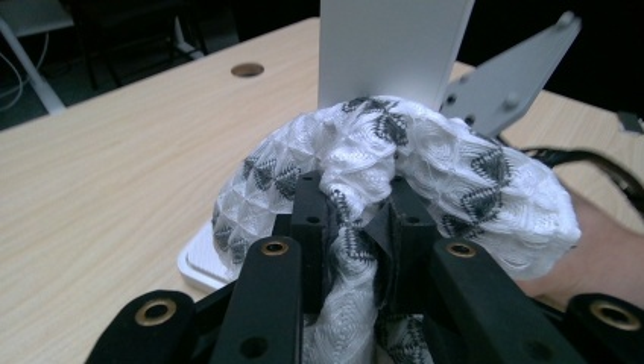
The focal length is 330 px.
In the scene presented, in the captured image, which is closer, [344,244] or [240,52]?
[344,244]

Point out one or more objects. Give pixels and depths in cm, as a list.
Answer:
- white cloth [365, 160]: 9.1 cm

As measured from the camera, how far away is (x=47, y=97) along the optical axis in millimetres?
1427

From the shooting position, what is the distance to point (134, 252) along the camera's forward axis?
10.33 inches

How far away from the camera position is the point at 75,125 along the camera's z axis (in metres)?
0.382

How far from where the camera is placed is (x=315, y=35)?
22.97 inches

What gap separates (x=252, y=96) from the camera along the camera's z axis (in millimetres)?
434

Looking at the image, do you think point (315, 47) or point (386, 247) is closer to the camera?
point (386, 247)

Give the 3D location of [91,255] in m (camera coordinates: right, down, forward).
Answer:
(-0.182, 0.058, 0.259)

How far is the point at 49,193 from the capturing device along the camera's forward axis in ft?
1.003

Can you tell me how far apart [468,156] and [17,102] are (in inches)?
78.26

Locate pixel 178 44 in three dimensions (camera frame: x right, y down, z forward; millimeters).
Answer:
(-783, -752, 1792)

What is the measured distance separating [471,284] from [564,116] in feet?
1.523

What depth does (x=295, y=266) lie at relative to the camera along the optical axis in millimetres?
65

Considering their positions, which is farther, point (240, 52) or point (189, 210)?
point (240, 52)

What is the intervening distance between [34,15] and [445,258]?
1993 millimetres

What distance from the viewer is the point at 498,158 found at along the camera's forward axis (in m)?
0.091

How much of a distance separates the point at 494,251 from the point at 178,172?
30.6 centimetres
